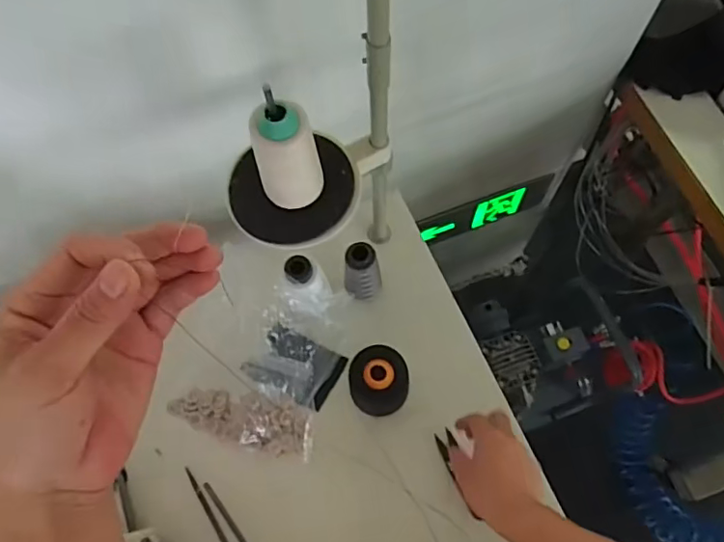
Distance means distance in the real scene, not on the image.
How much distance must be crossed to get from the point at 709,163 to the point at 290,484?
701 millimetres

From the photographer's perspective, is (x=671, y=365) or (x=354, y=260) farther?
(x=671, y=365)

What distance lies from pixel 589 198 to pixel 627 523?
76.4cm

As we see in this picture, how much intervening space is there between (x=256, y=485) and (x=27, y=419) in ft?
1.411

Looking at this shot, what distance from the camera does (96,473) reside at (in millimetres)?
249

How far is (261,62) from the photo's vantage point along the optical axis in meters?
0.556

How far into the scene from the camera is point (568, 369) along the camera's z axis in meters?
1.064

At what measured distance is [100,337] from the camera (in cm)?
22.2

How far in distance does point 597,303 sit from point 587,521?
0.654 metres

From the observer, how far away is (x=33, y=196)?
0.605 meters

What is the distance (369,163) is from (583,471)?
3.665ft

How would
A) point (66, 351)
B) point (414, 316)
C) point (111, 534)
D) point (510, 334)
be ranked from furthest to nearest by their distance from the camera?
point (510, 334) > point (414, 316) > point (111, 534) > point (66, 351)

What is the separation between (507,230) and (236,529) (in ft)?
3.379

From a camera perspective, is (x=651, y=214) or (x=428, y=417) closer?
(x=428, y=417)

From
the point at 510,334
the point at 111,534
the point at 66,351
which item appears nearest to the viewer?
the point at 66,351

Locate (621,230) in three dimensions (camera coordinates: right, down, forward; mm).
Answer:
(500, -79, 1052)

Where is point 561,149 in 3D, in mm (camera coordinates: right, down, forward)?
(355, -217, 972)

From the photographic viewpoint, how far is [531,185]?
3.476 feet

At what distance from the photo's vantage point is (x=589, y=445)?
4.295 ft

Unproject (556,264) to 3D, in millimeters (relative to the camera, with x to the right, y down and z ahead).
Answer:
(390, -13, 1095)

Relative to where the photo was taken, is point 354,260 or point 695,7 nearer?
point 354,260

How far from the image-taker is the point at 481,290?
1481 mm

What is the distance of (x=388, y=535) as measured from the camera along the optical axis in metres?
0.590
